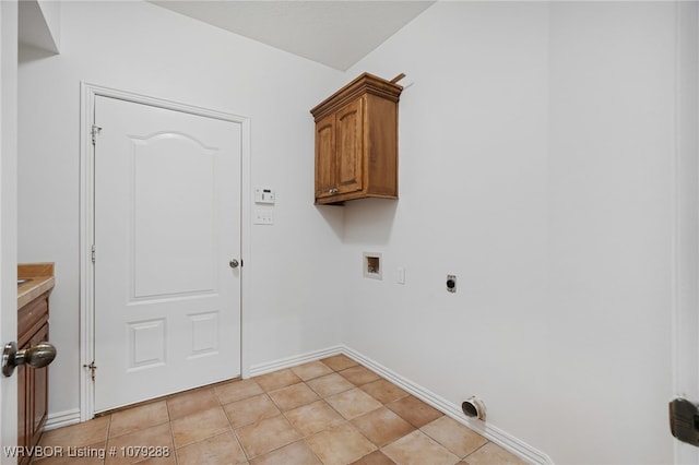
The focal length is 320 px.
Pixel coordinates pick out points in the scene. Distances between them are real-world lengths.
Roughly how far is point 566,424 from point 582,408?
0.41ft

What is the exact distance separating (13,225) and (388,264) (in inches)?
81.6

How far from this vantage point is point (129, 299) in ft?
6.84

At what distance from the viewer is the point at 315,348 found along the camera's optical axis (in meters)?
2.86

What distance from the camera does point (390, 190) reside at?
2330 millimetres

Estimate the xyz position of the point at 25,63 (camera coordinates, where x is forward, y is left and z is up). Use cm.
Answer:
(179, 183, 95)

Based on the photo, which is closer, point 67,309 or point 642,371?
point 642,371

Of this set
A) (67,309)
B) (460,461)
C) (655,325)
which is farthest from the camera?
(67,309)

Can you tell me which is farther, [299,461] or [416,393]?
[416,393]

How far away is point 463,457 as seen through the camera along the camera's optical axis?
161cm

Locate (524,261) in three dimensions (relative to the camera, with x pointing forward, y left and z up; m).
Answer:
(1.60, -0.89, -0.15)

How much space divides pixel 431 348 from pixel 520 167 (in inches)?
49.6

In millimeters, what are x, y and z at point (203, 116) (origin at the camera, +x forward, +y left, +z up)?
(2326, 1069, 853)

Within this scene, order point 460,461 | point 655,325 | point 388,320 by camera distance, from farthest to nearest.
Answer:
point 388,320, point 460,461, point 655,325

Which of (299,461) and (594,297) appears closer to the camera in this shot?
(594,297)

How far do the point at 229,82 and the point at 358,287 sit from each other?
1.96 metres

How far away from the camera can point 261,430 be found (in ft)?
6.02

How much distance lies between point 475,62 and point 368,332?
211cm

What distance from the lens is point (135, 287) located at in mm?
2104

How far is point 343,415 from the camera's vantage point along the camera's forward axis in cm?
199

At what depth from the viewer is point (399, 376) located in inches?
93.4

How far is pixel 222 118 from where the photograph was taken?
7.84 feet

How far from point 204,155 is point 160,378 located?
1593 mm
